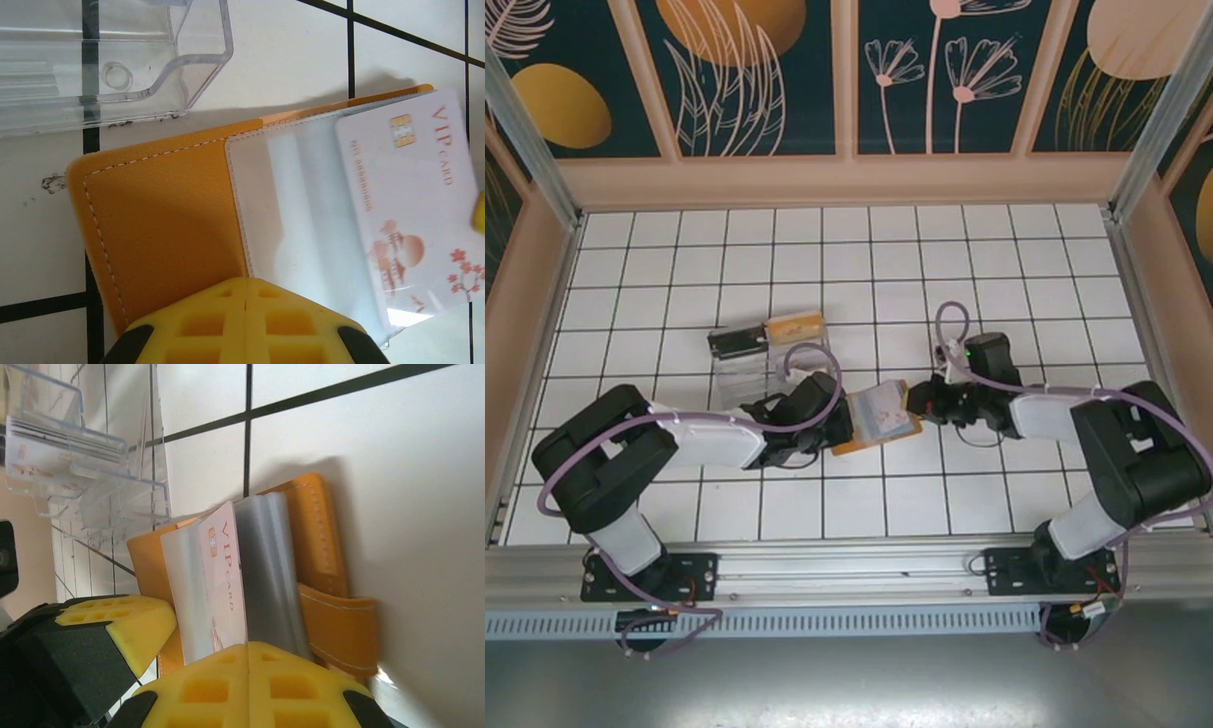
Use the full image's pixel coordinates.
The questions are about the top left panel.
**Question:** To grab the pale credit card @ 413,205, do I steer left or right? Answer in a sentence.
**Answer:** To reach the pale credit card @ 413,205, the hand has to go right.

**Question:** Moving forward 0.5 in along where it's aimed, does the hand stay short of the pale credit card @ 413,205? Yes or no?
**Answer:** yes

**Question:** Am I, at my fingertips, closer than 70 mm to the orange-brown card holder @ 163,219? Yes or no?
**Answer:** yes

